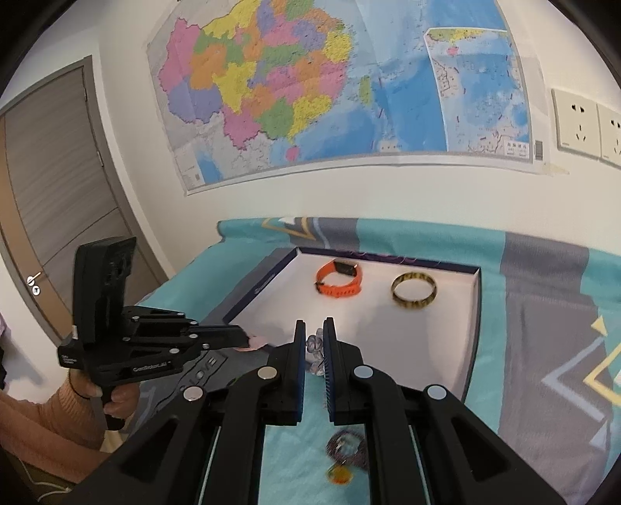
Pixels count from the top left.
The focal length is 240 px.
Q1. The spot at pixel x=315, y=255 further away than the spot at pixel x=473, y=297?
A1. Yes.

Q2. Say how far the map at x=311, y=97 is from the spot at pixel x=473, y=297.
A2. About 38.8 centimeters.

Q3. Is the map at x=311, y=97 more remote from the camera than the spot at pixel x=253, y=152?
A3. No.

